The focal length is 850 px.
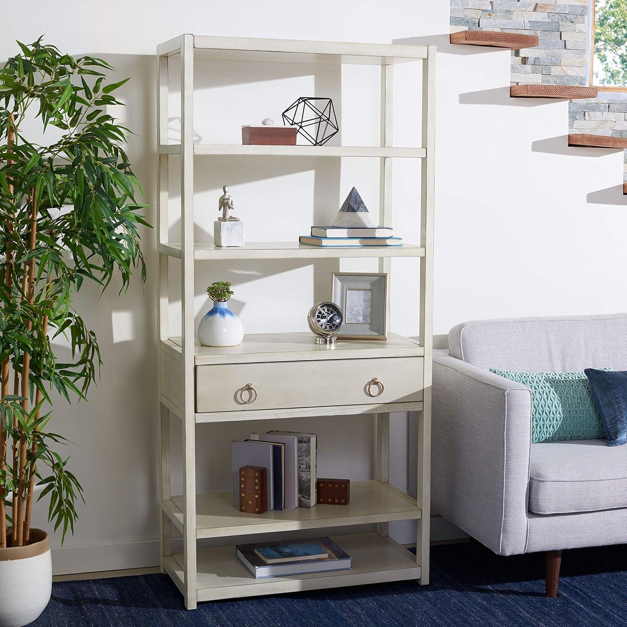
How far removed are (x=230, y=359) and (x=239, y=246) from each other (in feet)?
1.17

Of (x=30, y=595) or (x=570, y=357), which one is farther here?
(x=570, y=357)

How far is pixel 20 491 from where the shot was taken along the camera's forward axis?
2.47 metres

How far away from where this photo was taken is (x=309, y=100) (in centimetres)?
300

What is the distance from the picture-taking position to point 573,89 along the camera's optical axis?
128 inches

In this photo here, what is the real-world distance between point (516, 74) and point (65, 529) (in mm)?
2351

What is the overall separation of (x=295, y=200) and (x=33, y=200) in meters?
0.96

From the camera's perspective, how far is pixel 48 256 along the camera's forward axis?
230 centimetres

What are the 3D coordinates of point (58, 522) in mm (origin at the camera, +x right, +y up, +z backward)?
(-754, -618, -2516)

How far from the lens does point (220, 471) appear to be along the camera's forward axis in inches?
120

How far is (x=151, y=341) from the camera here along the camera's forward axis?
115 inches

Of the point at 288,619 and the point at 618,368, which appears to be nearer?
the point at 288,619

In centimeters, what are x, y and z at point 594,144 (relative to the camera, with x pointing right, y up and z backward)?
(110, 66, -332)

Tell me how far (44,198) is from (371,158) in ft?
3.88

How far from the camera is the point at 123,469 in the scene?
2.95 m

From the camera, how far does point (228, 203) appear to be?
2.67 m

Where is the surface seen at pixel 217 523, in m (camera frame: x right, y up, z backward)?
(-0.30, -0.66, -2.67)

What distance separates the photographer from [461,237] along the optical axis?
3.24 m

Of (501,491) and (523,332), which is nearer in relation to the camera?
(501,491)

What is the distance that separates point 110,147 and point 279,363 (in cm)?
81

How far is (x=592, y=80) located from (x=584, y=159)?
2.11 feet
